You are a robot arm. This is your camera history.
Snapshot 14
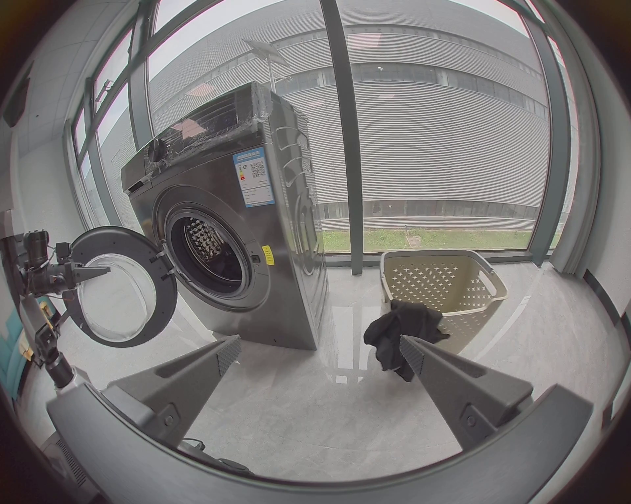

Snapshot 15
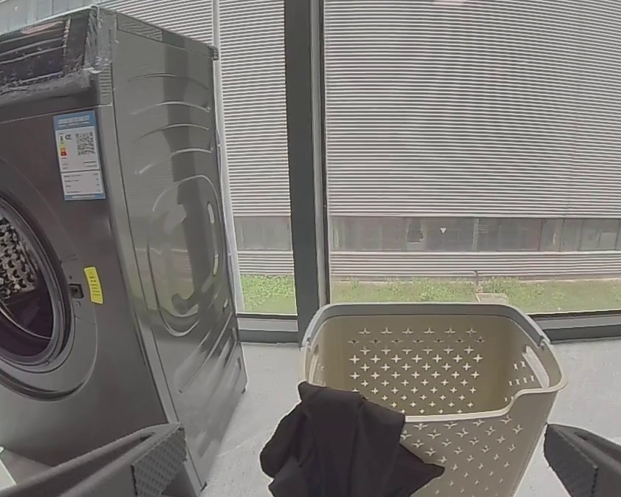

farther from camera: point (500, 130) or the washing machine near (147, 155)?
Between point (500, 130) and the washing machine near (147, 155), the object deeper in the scene is point (500, 130).
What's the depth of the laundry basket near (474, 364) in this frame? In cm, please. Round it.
The z-distance from the camera to the laundry basket near (474, 364) is 69cm.
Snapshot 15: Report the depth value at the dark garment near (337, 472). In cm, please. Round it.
The z-distance from the camera to the dark garment near (337, 472) is 46cm.
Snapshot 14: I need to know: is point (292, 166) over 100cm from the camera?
No.
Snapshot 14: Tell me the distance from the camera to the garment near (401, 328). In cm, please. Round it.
The camera sees the garment near (401, 328) at a depth of 36cm.
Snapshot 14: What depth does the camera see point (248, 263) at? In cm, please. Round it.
The camera is separated from point (248, 263) by 44cm.
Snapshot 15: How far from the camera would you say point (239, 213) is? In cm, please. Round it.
Point (239, 213) is at a depth of 112cm.
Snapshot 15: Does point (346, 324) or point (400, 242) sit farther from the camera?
Of the two, point (346, 324) and point (400, 242), the farther is point (400, 242).
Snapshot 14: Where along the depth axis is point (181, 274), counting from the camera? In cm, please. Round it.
From where the picture was taken, point (181, 274) is about 55cm away.
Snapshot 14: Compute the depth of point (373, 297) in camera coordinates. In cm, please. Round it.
Point (373, 297) sits 85cm from the camera.
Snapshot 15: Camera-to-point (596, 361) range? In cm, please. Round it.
Measured from the camera, point (596, 361) is 94cm away.
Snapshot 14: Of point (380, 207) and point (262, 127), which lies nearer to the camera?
Between point (380, 207) and point (262, 127), the one that comes first in depth is point (262, 127).
